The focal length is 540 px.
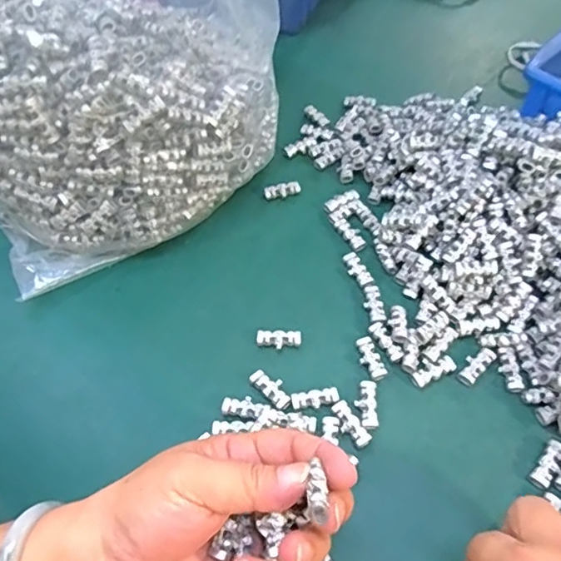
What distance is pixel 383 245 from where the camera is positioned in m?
0.413

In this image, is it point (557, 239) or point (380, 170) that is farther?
point (380, 170)

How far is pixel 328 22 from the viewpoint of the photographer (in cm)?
61.0

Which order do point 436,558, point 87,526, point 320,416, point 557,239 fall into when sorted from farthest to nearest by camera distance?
point 557,239 > point 320,416 > point 436,558 > point 87,526

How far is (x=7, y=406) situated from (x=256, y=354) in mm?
161

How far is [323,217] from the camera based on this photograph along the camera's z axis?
442 millimetres

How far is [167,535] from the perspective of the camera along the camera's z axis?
22.7 centimetres

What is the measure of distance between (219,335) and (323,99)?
0.277 m

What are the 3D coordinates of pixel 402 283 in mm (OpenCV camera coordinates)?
(90, 2, 401)

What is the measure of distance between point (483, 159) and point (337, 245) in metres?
0.129

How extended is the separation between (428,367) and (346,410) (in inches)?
2.48

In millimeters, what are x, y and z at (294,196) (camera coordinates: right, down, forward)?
(11, -71, 454)

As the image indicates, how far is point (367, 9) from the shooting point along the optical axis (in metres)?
0.630

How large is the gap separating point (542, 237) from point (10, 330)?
14.79 inches

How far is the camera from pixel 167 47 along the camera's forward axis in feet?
1.267

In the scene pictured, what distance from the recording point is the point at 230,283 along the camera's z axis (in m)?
0.407

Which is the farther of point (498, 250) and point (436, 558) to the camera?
point (498, 250)

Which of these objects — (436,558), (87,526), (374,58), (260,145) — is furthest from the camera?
(374,58)

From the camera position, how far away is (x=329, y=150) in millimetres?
480

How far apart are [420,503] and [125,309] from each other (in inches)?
9.17

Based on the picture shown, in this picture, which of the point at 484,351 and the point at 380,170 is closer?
the point at 484,351

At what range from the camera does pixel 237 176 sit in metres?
0.429

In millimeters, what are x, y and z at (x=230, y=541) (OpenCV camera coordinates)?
(-23, 119, 248)
